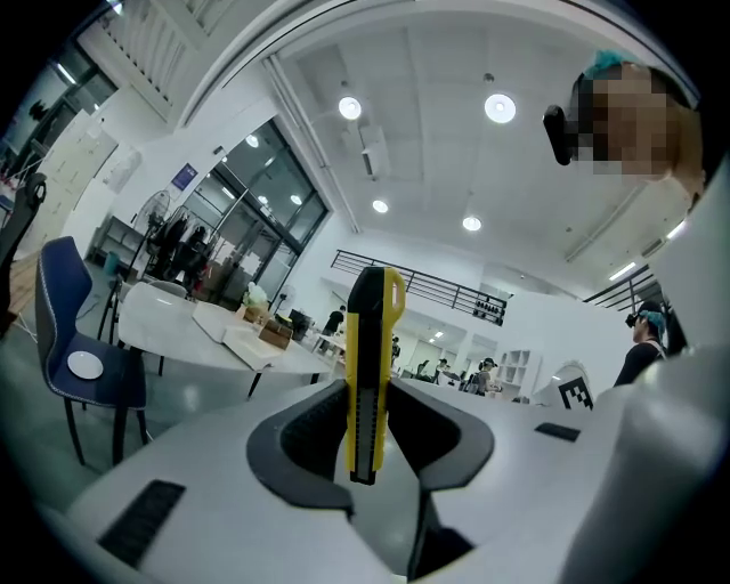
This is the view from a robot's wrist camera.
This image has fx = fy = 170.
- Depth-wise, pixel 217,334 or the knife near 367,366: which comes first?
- the knife near 367,366
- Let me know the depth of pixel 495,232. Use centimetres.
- 465.3 cm
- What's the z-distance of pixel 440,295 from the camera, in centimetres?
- 511.9 cm
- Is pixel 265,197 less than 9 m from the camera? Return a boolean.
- true
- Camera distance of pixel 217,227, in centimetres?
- 294.0 cm
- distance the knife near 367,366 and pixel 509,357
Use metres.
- 4.116 m
